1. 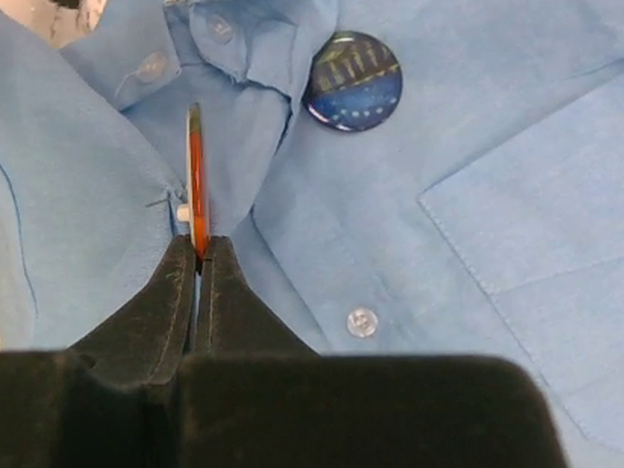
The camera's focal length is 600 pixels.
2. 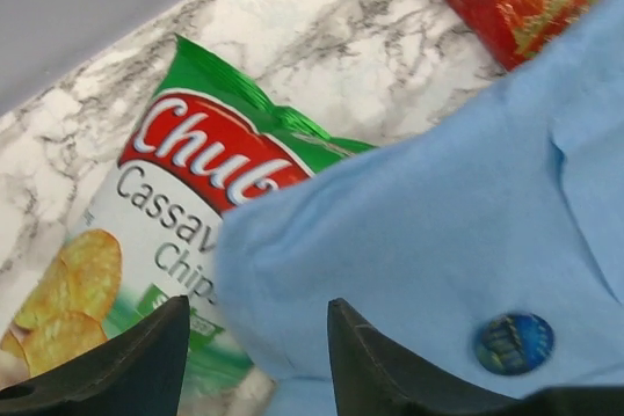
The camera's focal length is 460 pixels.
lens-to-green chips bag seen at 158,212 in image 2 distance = 22.9 centimetres
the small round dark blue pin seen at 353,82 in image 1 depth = 24.0 centimetres
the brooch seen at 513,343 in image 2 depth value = 25.8 centimetres
